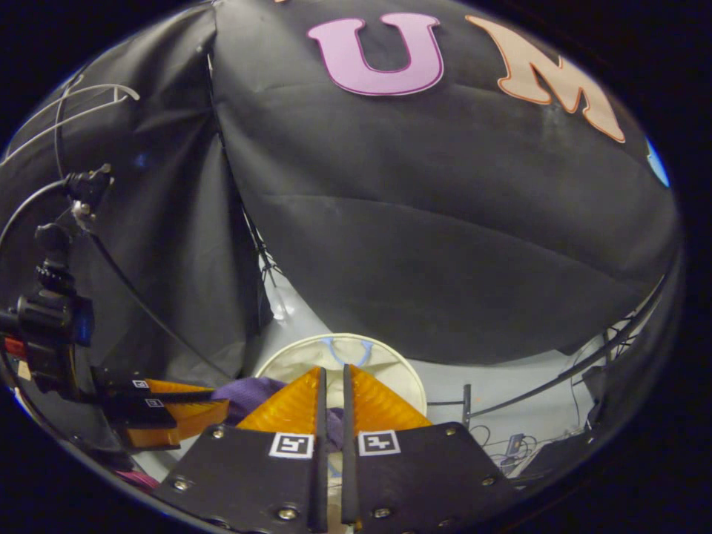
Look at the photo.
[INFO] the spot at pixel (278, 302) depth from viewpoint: 40.7 inches
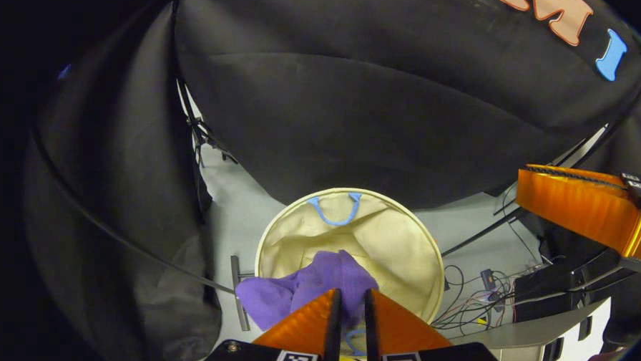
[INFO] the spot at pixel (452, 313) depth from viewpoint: 26.1 inches
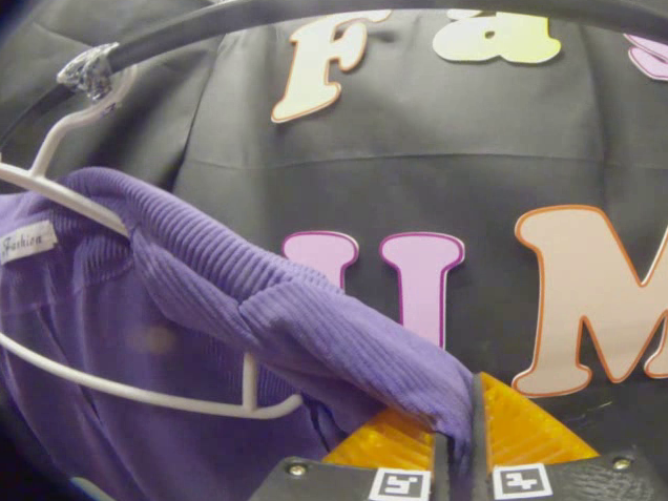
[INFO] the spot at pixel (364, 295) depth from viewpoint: 19.0 inches
